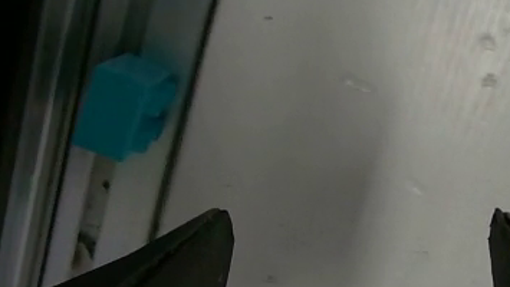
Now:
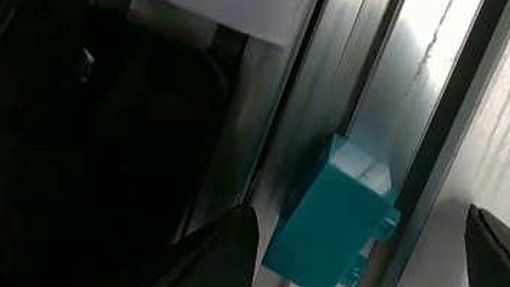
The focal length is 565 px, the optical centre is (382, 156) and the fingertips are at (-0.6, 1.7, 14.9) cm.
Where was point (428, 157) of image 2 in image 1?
[203, 22]
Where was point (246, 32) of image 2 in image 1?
out of view
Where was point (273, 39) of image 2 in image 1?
out of view
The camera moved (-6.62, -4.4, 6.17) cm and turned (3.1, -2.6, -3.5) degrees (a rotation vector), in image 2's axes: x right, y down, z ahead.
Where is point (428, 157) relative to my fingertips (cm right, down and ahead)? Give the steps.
Same point in image 1: (203, 22)
Lens distortion: small
Corrected for the turn = (203, 22) rotated by (-3.1, 2.6, 3.5) degrees = (240, 46)
Parallax in x = 240 - 428 = -188 px
Pixels from centre = 240 - 382 = -142 px
Depth = (focal length * move right - pixels from centre * move ahead) / parallax = (565 * (-6.62) - (-142) * 6.17) / (-188) = (-3740.3 - (-876.14)) / (-188) = -2864.16 / (-188) = 15.2 cm
Right of the camera = (x - centre x) * depth / focal length = (428 - 382) * 15.2 / 565 = 1.2 cm
Down from the camera = (y - centre y) * depth / focal length = (157 - 156) * 15.2 / 565 = 0.0 cm
From the fingertips = (right, down, depth) - fingertips = (1.2, 0.0, 15.2) - (-0.6, 1.7, 14.9) = (1.8, -1.7, 0.3) cm
Would closing now pinch that exact spot? maybe
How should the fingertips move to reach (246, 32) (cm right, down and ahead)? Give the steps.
Same point in image 1: out of view, so can't triangulate
Depth by eye: about 13.3 cm
Right of the camera = (x - centre x) * depth / focal length = (246 - 382) * 13.3 / 565 = -3.2 cm
Down from the camera = (y - centre y) * depth / focal length = (32 - 156) * 13.3 / 565 = -2.9 cm
From the fingertips = (right, down, depth) - fingertips = (-3.2, -2.9, 13.3) - (-0.6, 1.7, 14.9) = (-2.6, -4.6, -1.6) cm
Would closing now pinch that exact spot? no
